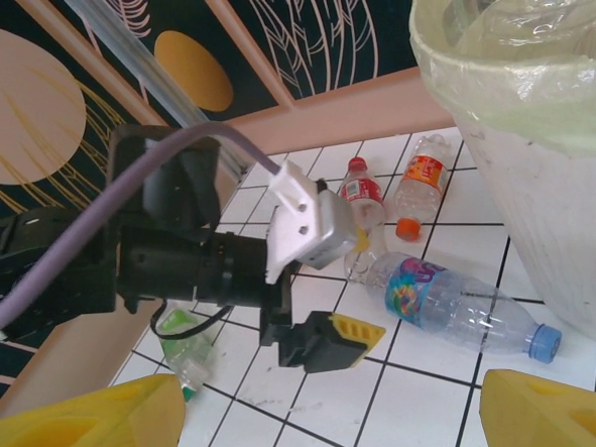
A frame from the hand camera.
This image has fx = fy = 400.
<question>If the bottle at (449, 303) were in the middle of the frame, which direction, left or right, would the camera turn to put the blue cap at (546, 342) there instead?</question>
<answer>Right.</answer>
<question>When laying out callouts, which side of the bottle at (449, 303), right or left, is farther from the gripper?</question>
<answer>Right.</answer>
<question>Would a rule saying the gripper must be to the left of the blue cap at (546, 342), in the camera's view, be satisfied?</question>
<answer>Yes.</answer>
